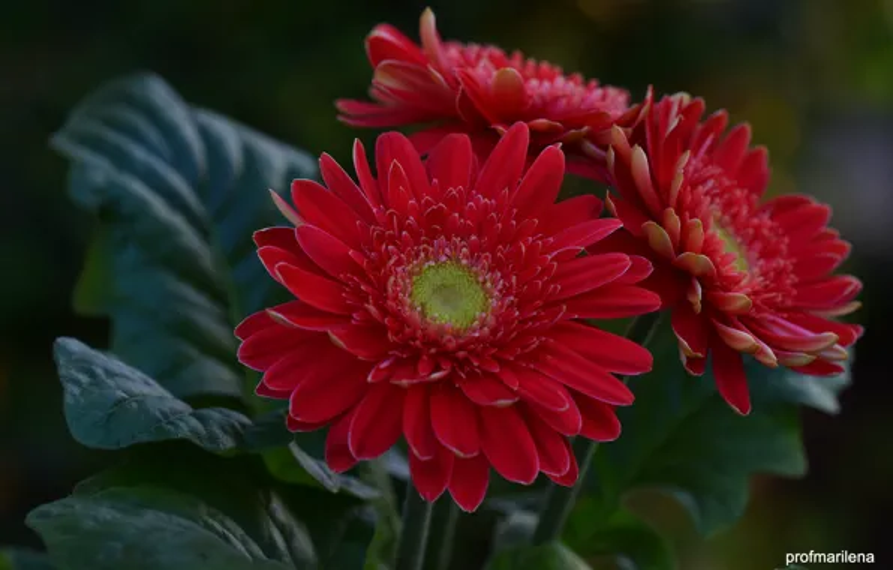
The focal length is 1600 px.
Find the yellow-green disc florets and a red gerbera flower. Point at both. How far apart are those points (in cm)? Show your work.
Yellow-green disc florets: at (448, 294), depth ≈ 35.8 cm
Red gerbera flower: at (447, 315), depth ≈ 35.5 cm
Difference across the image ≈ 0.5 cm
Depth difference = 35.8 - 35.5 = 0.3 cm
Straight-line distance = √(difference across the image² + depth difference²) = √(0.5² + 0.3²) = 0.6 cm
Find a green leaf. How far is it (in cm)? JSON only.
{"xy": [173, 228], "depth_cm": 47.6}
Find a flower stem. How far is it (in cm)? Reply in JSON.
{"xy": [583, 456], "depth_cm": 38.7}
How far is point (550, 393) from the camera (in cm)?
32.8
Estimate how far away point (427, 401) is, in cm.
33.2
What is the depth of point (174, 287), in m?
0.466
